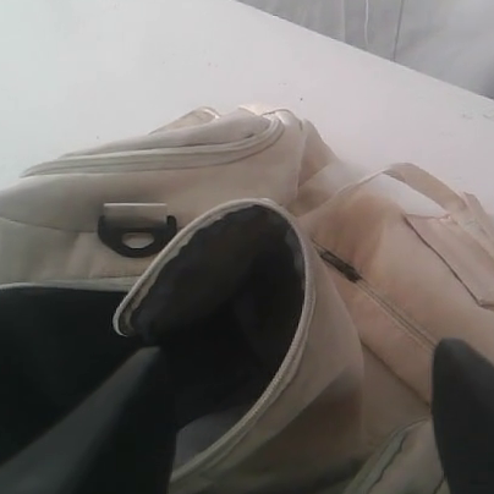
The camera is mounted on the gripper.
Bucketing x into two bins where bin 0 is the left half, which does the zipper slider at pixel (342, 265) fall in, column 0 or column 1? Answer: Column 1.
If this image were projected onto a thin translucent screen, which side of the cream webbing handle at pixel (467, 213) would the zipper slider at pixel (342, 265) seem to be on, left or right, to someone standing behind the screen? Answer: Right.
